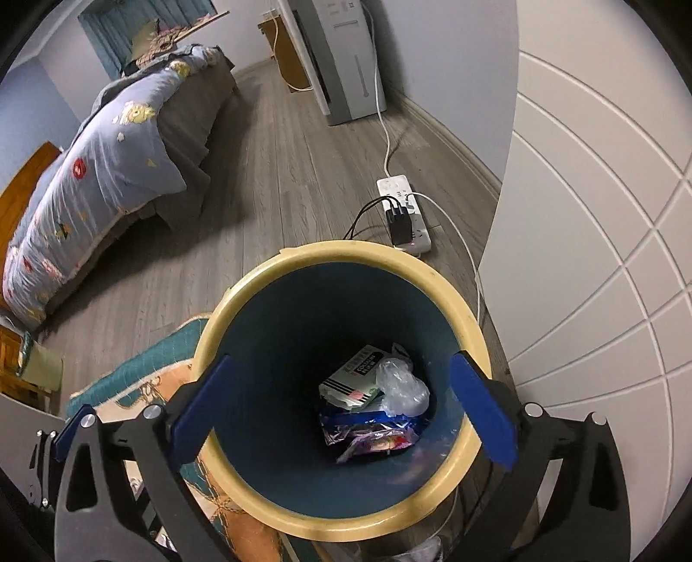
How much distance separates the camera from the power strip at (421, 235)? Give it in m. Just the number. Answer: 0.505
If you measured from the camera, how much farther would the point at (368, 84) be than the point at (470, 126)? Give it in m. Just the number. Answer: 0.263
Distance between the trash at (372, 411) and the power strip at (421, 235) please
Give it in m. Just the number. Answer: 0.340
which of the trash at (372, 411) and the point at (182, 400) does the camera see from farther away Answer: trash at (372, 411)
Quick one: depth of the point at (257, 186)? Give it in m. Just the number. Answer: 0.785
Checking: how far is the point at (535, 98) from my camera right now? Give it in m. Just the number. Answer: 0.135
